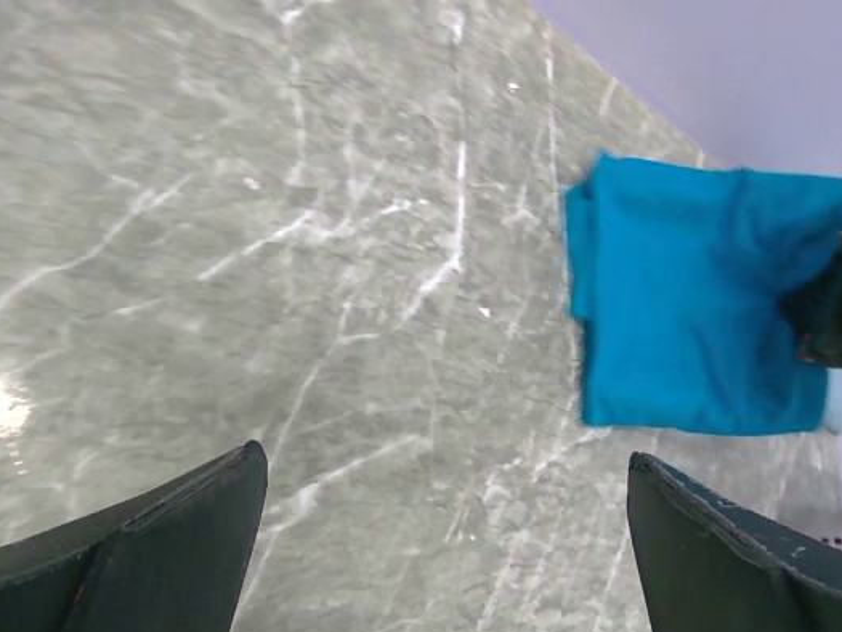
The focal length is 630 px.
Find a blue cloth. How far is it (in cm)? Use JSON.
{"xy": [684, 255], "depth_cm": 53.8}
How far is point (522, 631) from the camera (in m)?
0.432
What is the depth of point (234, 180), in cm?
34.9
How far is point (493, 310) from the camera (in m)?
0.458
